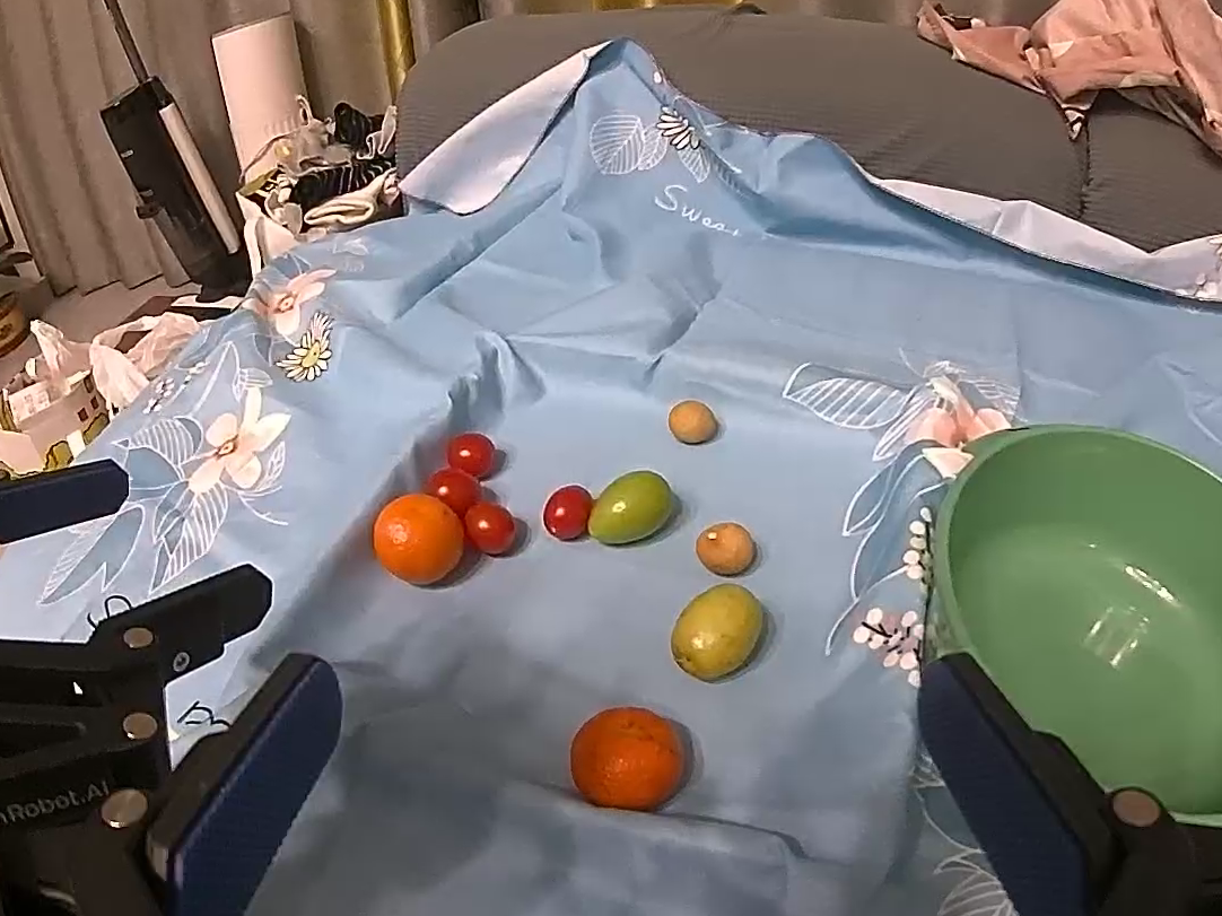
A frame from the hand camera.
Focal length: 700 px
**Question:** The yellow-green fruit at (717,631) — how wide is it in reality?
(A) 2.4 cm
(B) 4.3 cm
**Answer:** B

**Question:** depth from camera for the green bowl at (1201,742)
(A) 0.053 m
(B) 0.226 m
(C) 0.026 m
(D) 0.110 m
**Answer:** B

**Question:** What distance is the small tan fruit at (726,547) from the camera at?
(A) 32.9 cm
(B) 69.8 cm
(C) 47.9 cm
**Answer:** A

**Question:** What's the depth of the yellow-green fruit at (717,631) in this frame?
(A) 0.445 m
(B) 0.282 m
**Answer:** B

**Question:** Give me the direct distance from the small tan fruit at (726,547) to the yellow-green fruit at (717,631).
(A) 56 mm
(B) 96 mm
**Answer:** A

